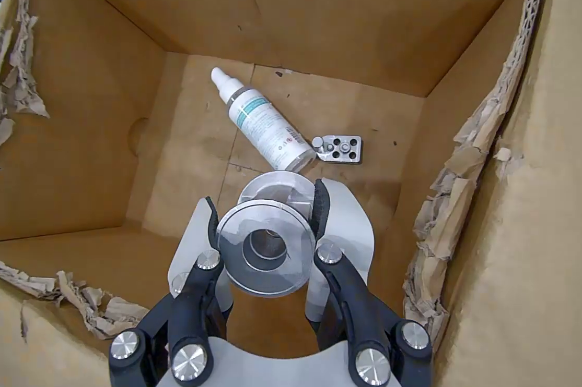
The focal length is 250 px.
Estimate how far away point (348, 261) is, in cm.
8.4
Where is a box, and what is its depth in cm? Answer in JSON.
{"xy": [336, 29], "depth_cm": 17.5}
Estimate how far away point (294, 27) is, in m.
0.187
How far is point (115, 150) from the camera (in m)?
0.254
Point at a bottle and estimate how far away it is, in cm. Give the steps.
Location: (262, 128)
Endpoints: (242, 132), (273, 105)
Span in the image = √((273 − 242)² + (132 − 105)²) = 41 px
True span ≈ 3.9 cm
Distance = focal length × true span / span in the image = 250 × 3.9 / 41 = 23.8 cm
